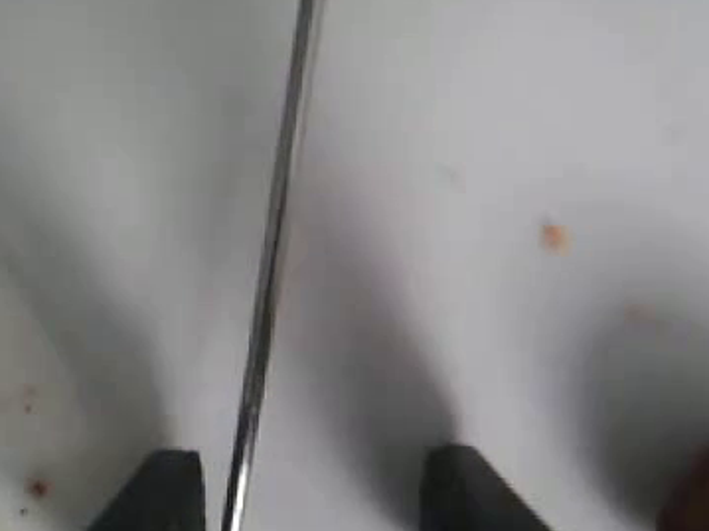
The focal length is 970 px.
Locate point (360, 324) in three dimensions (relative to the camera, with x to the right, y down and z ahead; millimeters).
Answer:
(1, 7, 117)

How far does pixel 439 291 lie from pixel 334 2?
3.5cm

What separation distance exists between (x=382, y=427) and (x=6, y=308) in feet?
0.157

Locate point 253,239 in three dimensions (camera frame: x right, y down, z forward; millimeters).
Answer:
(-12, -3, 113)

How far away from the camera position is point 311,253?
114mm

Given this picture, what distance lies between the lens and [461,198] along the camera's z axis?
0.368ft

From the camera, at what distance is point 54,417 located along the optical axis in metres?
0.120

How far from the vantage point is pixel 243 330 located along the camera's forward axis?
0.117 meters

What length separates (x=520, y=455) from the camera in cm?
12.3

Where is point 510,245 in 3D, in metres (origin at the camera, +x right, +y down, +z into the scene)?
(0.018, -0.002, 0.114)

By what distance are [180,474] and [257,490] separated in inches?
0.78

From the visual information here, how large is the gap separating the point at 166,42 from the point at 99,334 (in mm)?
36

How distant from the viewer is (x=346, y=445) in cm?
12.2

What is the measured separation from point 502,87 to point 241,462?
2.20 inches

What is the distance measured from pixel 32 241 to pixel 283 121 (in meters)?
0.033

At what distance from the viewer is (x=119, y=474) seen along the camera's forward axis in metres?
0.123

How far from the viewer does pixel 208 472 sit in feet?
0.404

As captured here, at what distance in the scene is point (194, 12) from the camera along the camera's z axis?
0.105 metres
